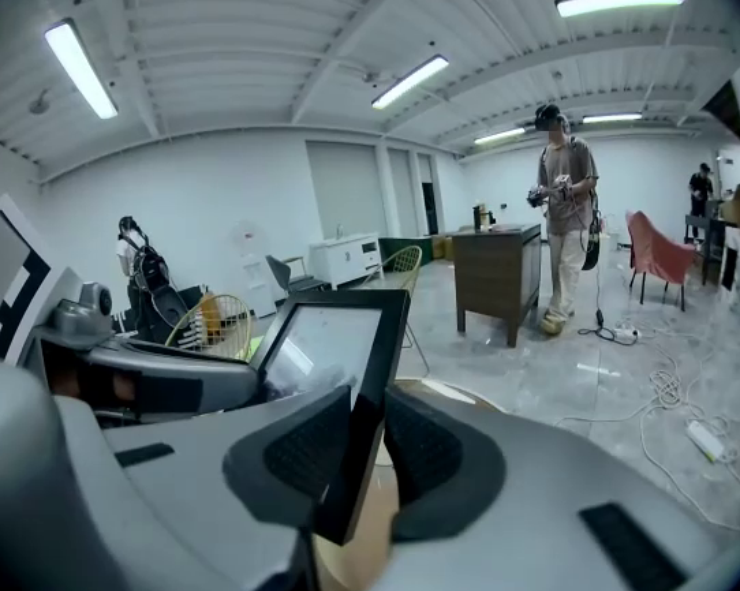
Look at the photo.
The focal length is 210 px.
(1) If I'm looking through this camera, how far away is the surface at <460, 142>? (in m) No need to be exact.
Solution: 4.2 metres.
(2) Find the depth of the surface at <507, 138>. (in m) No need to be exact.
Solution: 3.6 metres.
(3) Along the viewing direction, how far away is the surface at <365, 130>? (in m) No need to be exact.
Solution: 3.0 metres.
